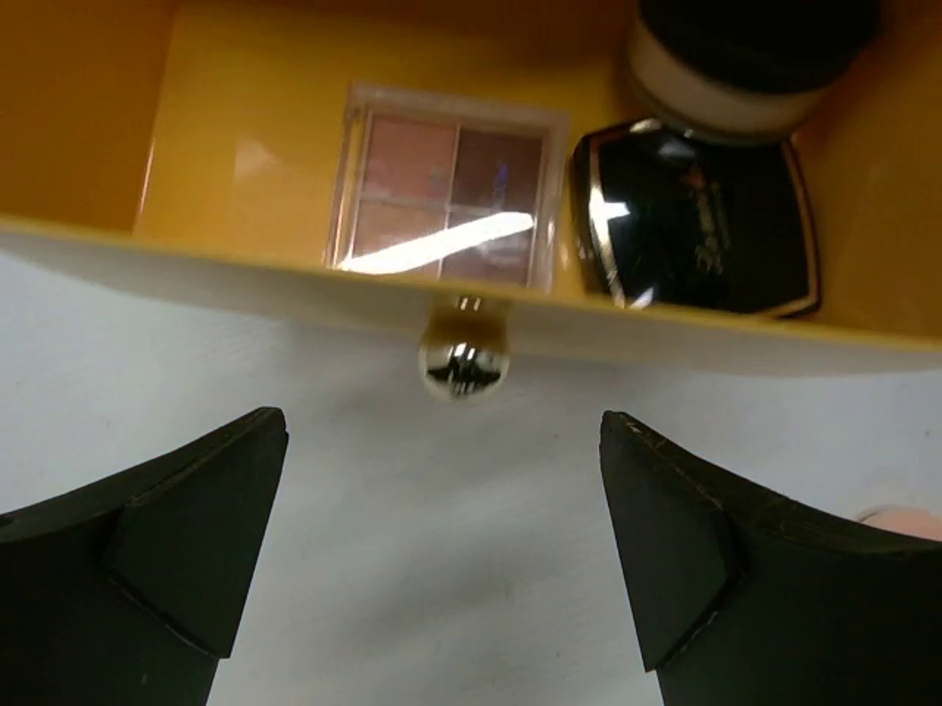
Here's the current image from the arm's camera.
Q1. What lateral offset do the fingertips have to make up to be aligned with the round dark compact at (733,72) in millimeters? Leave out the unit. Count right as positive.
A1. 77

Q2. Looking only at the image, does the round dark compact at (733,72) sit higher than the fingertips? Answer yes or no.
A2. yes

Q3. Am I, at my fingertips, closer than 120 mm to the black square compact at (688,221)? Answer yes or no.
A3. yes

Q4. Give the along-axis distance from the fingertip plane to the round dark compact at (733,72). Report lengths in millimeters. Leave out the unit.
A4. 73

